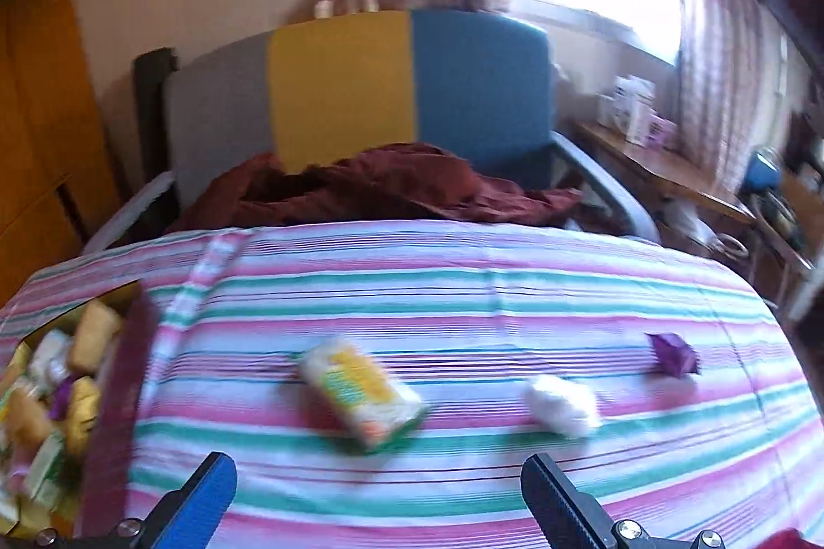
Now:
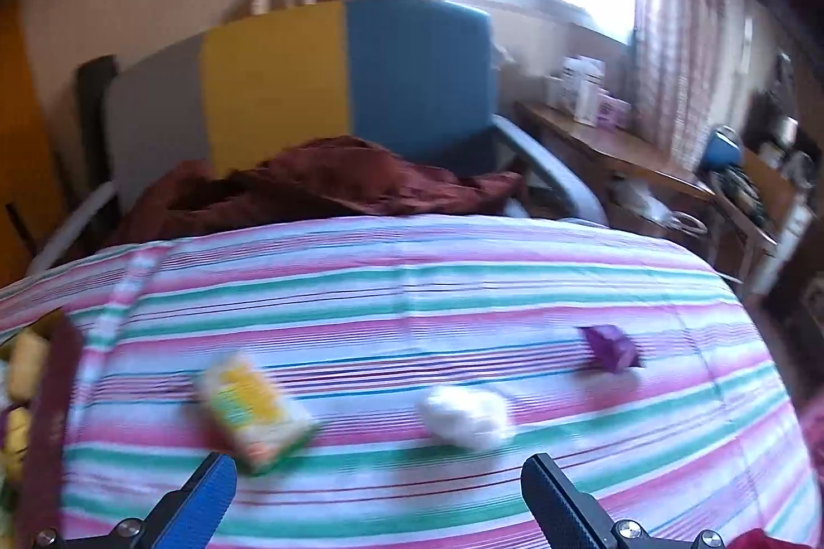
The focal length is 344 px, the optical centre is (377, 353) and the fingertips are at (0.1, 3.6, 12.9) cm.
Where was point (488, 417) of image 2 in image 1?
[582, 406]
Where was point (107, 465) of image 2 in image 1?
[189, 442]
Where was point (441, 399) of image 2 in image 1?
[544, 387]
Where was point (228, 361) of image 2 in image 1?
[334, 344]
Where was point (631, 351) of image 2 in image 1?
[691, 359]
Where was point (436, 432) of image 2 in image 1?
[538, 417]
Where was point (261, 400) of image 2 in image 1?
[372, 382]
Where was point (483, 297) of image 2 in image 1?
[564, 302]
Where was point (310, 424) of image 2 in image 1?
[421, 408]
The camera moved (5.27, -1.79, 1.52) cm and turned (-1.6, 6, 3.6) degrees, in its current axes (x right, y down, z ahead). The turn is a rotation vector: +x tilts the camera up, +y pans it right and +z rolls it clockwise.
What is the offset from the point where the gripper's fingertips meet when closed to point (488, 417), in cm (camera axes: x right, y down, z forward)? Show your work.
In image 1: (582, 406)
Lens distortion: too large to triangulate
Depth by eye ≈ 20.2 cm
Right of the camera ≈ 6.8 cm
Down from the camera ≈ 3.9 cm
From the fingertips = (right, down, depth) - fingertips = (6.8, 3.9, 20.2) - (0.1, 3.6, 12.9) = (6.7, 0.3, 7.3) cm
Would the fingertips close on that exact spot? no
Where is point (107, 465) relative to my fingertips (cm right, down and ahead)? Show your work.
In image 1: (189, 442)
Lens distortion: too large to triangulate
Depth by eye ≈ 20.3 cm
Right of the camera ≈ -21.9 cm
Down from the camera ≈ 9.1 cm
From the fingertips = (right, down, depth) - fingertips = (-21.9, 9.1, 20.3) - (0.1, 3.6, 12.9) = (-22.0, 5.5, 7.4) cm
Would the fingertips close on that exact spot? no
